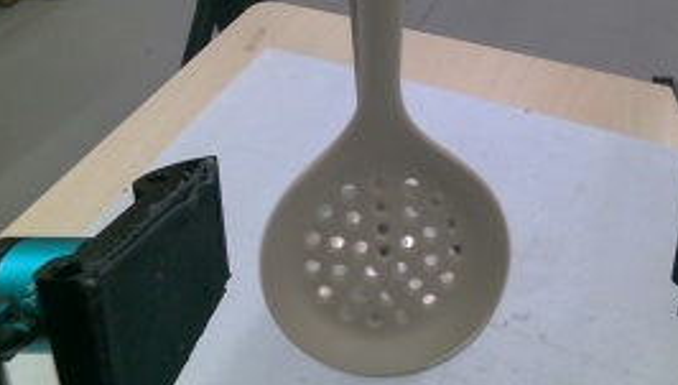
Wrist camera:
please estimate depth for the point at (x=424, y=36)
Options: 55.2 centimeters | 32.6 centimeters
55.2 centimeters
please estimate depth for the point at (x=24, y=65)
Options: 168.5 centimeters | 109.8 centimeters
168.5 centimeters
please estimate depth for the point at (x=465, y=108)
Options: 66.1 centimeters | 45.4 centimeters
45.4 centimeters
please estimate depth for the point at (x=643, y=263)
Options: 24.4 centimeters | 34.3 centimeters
34.3 centimeters
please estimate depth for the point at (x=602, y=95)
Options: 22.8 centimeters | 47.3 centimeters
47.3 centimeters
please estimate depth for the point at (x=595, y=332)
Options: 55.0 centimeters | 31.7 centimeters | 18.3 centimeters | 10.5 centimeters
31.7 centimeters
